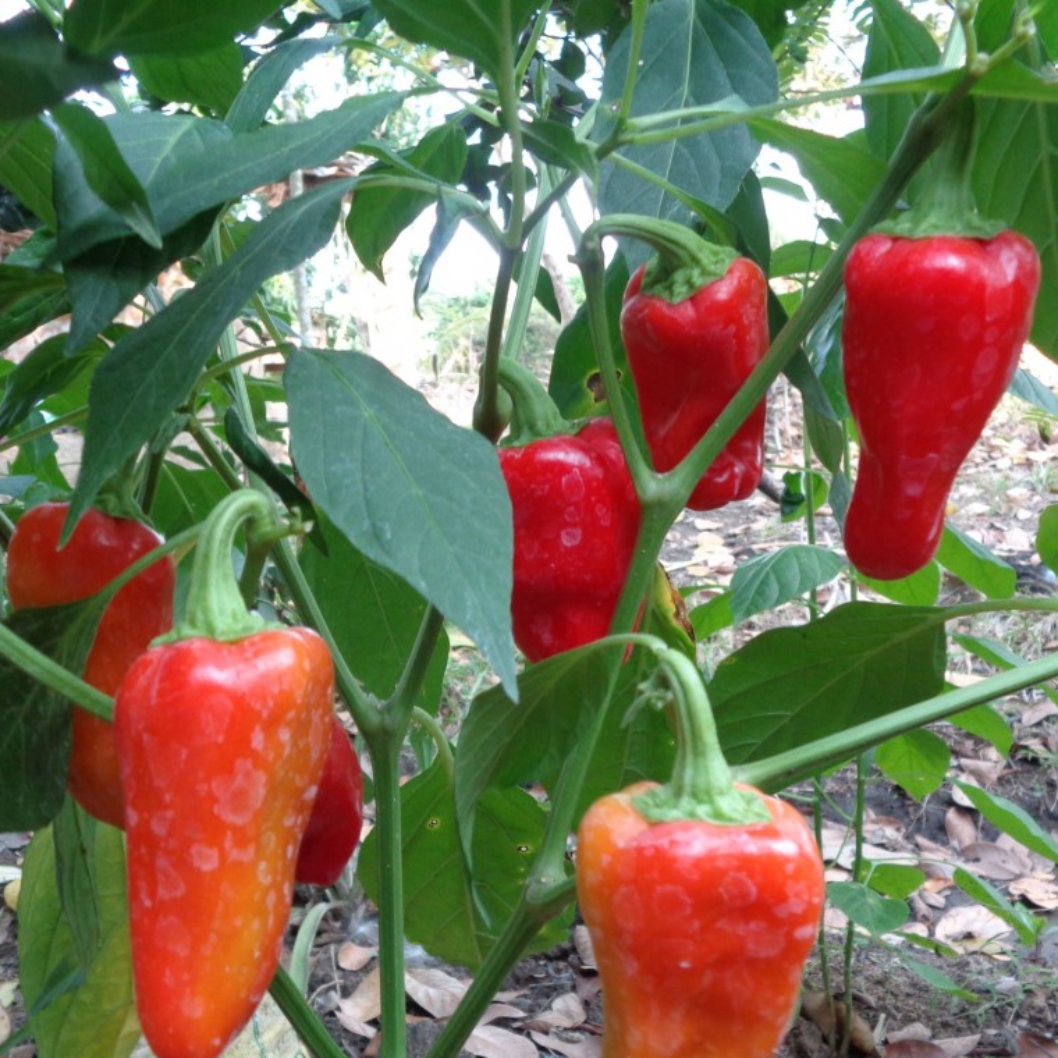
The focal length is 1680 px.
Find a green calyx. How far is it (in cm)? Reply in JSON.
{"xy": [696, 760], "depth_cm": 26.0}
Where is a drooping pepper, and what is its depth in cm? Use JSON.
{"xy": [216, 802], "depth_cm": 25.7}
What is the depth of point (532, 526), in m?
0.32
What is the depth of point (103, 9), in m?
0.25
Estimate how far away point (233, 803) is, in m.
0.26
